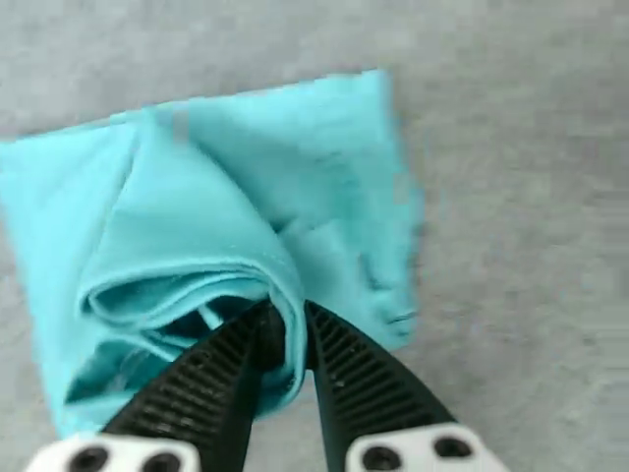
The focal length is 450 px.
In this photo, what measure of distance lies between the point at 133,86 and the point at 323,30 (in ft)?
0.286

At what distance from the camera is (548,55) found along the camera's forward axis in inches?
8.08

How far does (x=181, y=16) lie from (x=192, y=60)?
18 millimetres

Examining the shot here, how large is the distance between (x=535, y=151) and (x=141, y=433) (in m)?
0.205

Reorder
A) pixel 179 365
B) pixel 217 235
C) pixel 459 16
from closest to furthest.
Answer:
pixel 179 365, pixel 217 235, pixel 459 16

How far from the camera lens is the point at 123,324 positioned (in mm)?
139

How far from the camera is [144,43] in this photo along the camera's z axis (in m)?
0.195

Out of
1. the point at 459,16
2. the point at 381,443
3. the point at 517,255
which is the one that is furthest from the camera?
the point at 517,255

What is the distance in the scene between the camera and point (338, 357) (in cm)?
10.1

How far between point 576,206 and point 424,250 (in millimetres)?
77

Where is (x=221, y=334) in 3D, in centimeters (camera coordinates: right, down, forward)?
(-2.0, 2.5, 11.0)

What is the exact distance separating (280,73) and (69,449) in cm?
16.8

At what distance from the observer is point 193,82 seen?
7.82 inches

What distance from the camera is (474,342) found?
227mm

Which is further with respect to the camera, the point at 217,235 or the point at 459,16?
the point at 459,16

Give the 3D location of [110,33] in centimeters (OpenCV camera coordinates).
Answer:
(-8.3, -8.5, 19.3)

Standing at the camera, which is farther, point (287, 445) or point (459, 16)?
point (287, 445)

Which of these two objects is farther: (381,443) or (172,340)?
(172,340)

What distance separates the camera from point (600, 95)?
0.210 m

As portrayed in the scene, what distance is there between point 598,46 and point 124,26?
0.213 metres

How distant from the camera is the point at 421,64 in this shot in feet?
0.664

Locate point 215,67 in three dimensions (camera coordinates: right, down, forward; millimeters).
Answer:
(-39, -73, 198)

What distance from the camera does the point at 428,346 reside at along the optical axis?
225 millimetres
